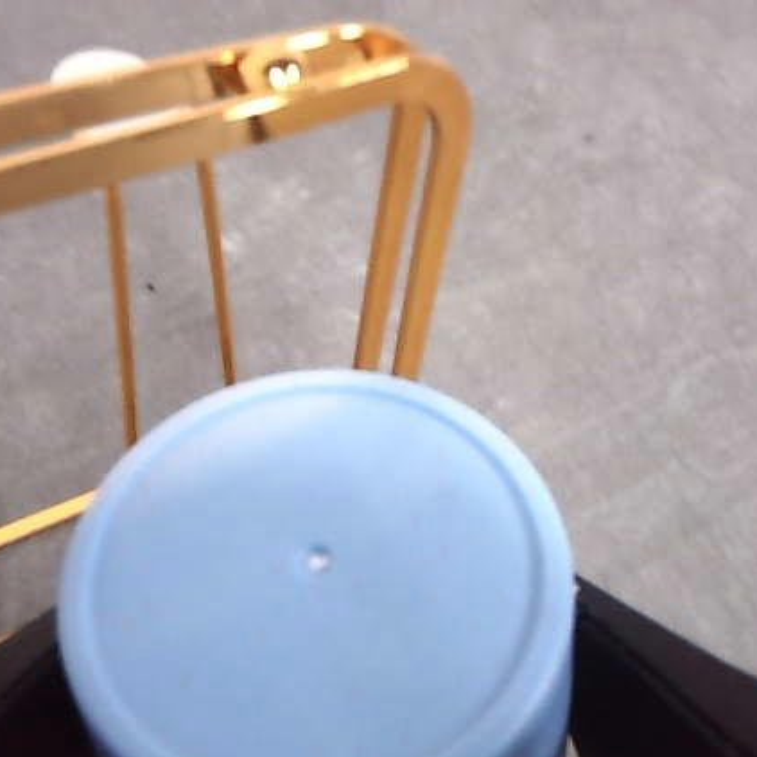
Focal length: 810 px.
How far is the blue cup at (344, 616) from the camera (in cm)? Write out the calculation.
Actual span ≈ 5.6 cm
Edge pixels: (60, 616), (573, 616)
Span in pixels = 573 − 60 = 513 px
Distance = focal length × actual span / span in pixels = 810 × 5.6 / 513 = 8.8 cm
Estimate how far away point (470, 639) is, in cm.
8.6
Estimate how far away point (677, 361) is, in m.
0.32
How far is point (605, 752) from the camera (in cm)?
10.8
